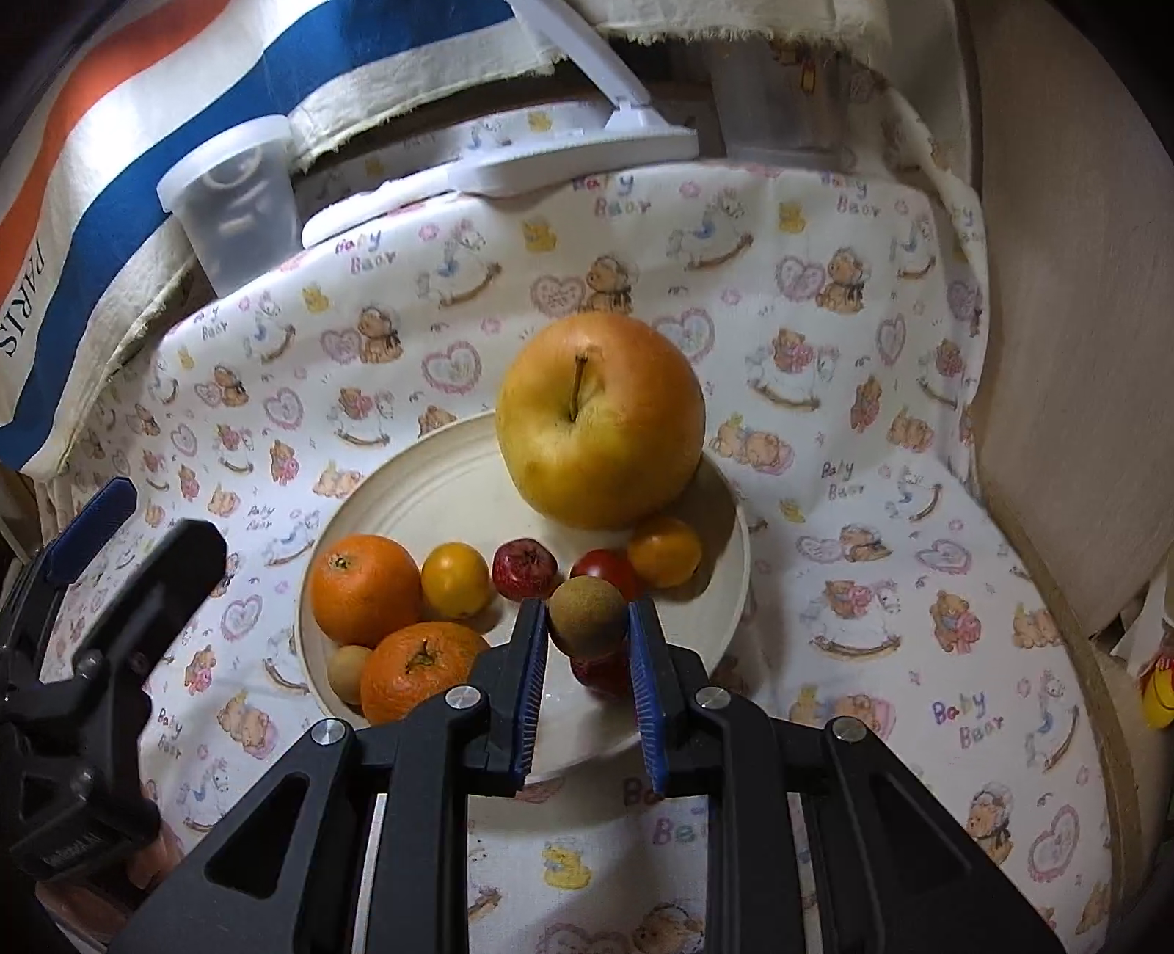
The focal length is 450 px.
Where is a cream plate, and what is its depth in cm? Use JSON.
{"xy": [450, 488], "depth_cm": 24.1}
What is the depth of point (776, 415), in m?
0.23
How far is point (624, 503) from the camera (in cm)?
16.2
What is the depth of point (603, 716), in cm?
14.0
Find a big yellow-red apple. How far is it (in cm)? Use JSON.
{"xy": [601, 409], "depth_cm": 15.0}
